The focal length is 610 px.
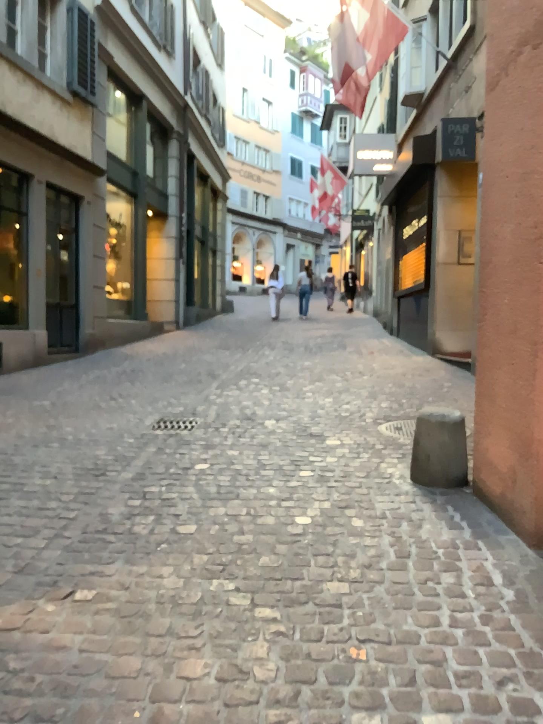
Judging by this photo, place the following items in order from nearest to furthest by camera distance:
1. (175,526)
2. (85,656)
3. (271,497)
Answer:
(85,656), (175,526), (271,497)

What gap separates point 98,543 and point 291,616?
1.04 m

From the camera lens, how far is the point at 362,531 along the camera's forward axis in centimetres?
285

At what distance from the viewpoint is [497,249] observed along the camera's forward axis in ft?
9.86

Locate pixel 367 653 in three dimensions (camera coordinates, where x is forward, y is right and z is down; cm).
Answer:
(195, 31, 96)

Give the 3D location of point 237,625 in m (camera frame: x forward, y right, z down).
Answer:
(2.11, -0.11, 0.94)

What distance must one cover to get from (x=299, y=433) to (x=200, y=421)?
0.86 metres

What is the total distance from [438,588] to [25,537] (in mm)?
1840

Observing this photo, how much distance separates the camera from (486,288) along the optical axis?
3.09 m

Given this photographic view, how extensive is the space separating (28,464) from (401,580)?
8.09ft

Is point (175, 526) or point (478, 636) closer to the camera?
point (478, 636)

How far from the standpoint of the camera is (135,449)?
164 inches

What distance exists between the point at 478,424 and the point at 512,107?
158 cm

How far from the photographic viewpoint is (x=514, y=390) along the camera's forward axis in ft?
9.55

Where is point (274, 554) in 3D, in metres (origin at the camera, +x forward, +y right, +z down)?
(2.63, 0.02, 0.87)

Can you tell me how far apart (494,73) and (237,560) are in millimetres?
2669

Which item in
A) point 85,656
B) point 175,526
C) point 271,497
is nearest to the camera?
point 85,656

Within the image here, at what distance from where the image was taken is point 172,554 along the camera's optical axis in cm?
264

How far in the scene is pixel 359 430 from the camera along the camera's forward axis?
4754 millimetres

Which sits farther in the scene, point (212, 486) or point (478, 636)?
point (212, 486)

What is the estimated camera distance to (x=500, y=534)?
2.80m

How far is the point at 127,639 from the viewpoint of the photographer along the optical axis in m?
2.03
